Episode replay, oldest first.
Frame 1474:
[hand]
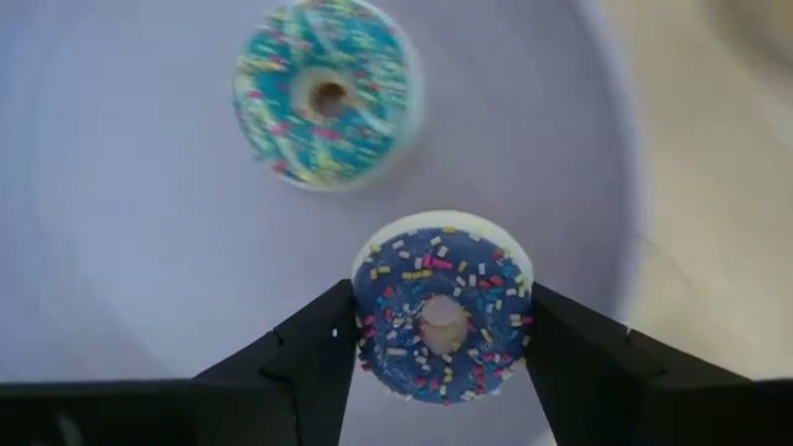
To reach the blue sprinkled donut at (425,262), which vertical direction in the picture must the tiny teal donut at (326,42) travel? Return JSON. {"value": "down"}
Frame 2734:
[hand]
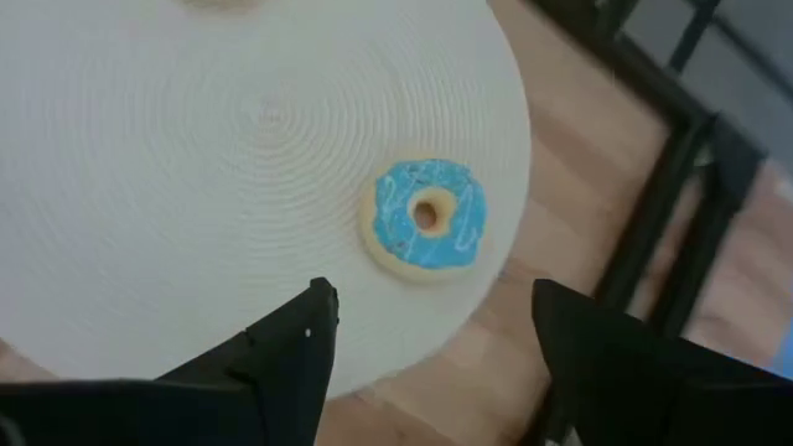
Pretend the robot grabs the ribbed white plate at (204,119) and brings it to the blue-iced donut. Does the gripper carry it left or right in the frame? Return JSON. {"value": "right"}
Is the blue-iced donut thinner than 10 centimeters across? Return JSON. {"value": true}
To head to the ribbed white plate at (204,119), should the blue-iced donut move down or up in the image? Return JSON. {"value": "up"}
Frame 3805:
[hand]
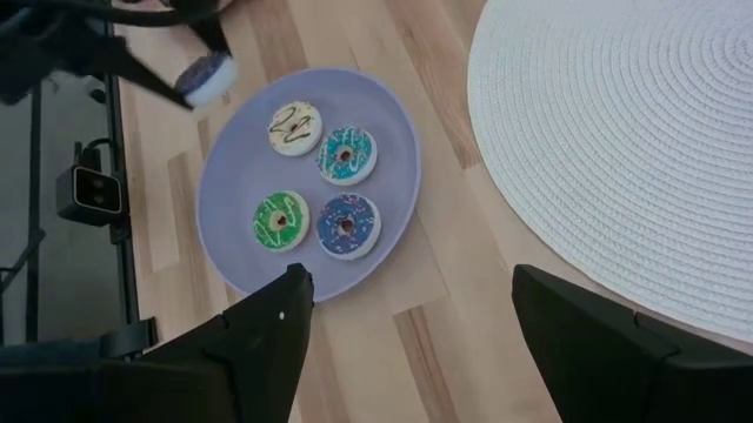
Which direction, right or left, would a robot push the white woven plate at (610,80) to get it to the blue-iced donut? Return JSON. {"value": "left"}
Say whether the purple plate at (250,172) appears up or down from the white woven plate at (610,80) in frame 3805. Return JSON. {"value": "down"}
